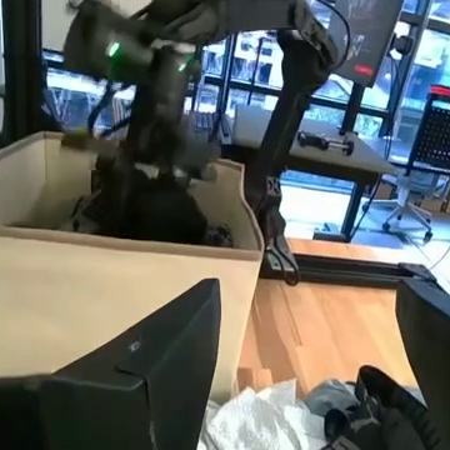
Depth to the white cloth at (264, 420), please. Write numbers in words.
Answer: three hundred ninety-five millimetres
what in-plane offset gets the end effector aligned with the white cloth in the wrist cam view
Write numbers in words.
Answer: twenty-seven millimetres to the left, two hundred sixty-two millimetres down
